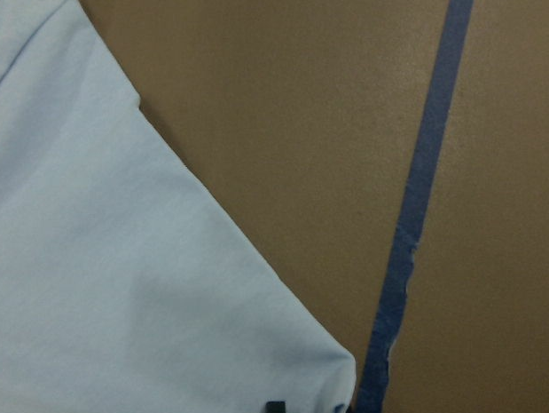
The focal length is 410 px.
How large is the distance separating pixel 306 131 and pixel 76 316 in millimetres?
121

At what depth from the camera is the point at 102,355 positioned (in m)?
0.162

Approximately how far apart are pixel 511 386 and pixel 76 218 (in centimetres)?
18.3

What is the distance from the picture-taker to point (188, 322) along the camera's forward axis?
0.162 meters

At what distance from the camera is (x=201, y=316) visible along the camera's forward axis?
0.530ft

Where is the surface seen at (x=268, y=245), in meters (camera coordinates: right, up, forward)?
(-0.003, -0.016, 0.166)

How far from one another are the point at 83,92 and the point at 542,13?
0.205 m

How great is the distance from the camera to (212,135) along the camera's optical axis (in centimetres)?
17.6

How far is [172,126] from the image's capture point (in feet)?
0.585

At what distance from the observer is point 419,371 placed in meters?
0.154

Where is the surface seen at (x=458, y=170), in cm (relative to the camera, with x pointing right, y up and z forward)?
(7.5, 1.4, 16.7)

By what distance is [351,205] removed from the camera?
16.7cm

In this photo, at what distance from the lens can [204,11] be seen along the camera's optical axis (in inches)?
7.39

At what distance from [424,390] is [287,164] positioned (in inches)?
3.99

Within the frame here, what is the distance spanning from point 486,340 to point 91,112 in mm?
187

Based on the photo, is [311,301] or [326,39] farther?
[326,39]

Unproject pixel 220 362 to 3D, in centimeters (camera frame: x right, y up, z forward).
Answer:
(-2.1, -6.0, 15.9)

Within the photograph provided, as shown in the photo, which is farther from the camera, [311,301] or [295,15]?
[295,15]

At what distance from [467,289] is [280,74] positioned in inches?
4.62

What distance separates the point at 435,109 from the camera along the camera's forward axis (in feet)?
0.566

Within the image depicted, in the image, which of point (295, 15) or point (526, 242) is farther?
point (295, 15)
